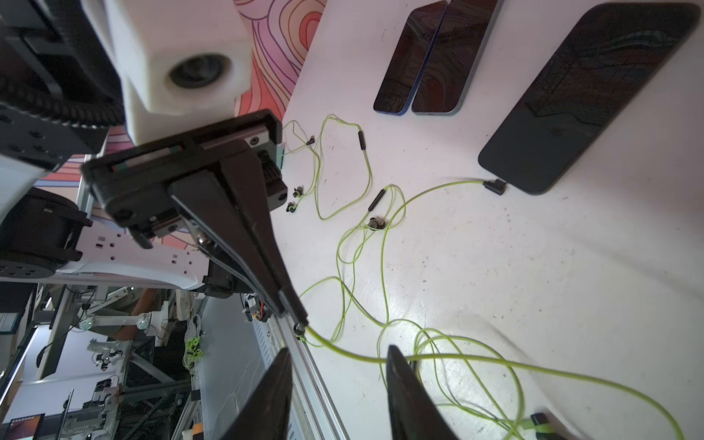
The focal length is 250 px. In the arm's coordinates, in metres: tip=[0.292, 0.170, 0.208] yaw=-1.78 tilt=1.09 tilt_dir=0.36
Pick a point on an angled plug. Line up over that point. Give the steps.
Angled plug: pixel (494, 186)
Spot straight below the gripper: (499, 341)
Offset right in the image ≈ 0.028 m, after correcting for the viewing angle (in raw pixels, the point is left of the landing spot)
Offset up in the image ≈ 0.134 m
Image right, in the arm's axes = (cos(yaw), sin(yaw)) = (cos(-1.78), sin(-1.78)) = (-0.208, -0.978)
Image up, in the arm's axes = (-sin(yaw), cos(yaw)) = (0.978, -0.208)
Move = offset right · image right + offset up · image up = 0.028 · (-0.208, -0.978) + 0.134 · (0.978, -0.208) = (0.125, -0.055) m
Target = tip + move = (0.292, 0.170) + (0.125, -0.055) = (0.417, 0.115) m
Length of the move = √(0.125² + (-0.055)²) = 0.137 m
Lined up before the move (within 0.02 m)? 0.137 ≥ 0.02, so no
